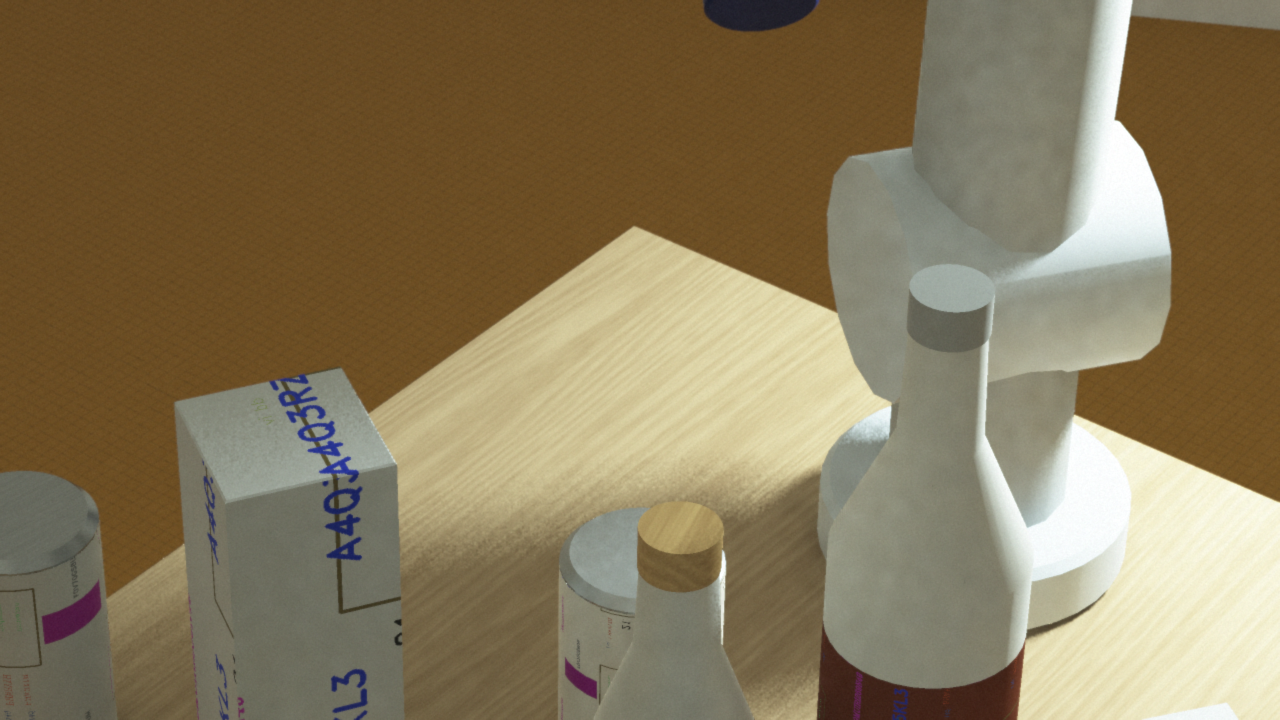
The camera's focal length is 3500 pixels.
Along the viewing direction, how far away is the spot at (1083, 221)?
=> roughly 1.5 m
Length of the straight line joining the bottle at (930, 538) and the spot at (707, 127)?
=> roughly 2.0 m
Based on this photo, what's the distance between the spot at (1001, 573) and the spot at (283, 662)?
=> roughly 0.3 m
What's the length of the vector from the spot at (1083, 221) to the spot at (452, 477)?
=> roughly 0.3 m
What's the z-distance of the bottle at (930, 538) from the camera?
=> roughly 1.3 m
